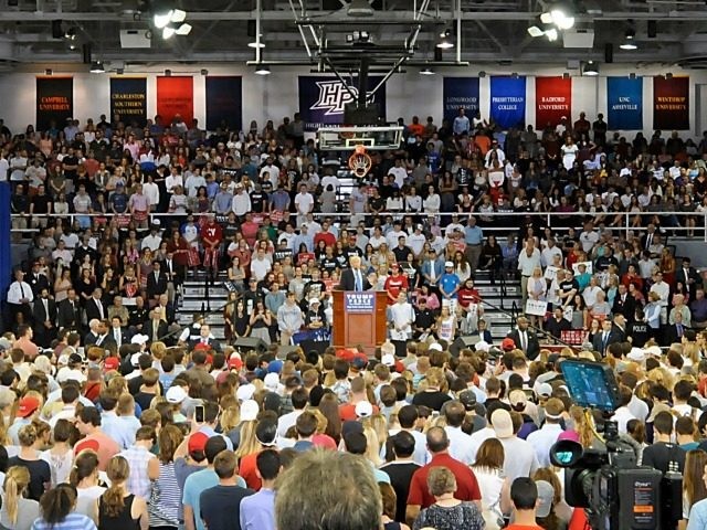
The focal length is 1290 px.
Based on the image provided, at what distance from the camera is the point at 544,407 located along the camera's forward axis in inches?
403

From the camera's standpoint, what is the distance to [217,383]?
1147 centimetres

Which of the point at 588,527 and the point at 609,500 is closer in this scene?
the point at 609,500

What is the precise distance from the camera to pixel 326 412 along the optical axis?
980cm

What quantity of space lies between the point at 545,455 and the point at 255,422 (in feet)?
7.02

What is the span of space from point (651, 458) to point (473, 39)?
86.3 ft

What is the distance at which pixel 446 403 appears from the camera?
372 inches

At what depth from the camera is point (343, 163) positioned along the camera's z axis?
104 feet

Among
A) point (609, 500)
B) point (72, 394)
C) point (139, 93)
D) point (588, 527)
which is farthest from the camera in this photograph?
point (139, 93)

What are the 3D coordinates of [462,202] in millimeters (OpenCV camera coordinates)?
(2322, -1332, 27625)

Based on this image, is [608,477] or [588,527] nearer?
[608,477]

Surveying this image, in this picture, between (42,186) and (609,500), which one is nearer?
(609,500)

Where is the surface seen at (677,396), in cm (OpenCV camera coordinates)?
(269, 109, 1073)

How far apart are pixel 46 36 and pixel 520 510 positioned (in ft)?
91.4

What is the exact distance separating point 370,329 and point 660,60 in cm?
1718

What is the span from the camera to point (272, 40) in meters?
33.3

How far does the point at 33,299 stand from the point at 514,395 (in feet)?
47.4

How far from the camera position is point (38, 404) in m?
10.5

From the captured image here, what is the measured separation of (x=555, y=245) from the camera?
2542 cm

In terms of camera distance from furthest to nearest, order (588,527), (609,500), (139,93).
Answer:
(139,93)
(588,527)
(609,500)

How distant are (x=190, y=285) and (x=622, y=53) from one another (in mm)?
15218

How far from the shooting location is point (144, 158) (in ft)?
100

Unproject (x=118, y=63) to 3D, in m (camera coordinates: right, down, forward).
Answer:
(-6.21, -5.33, 34.25)
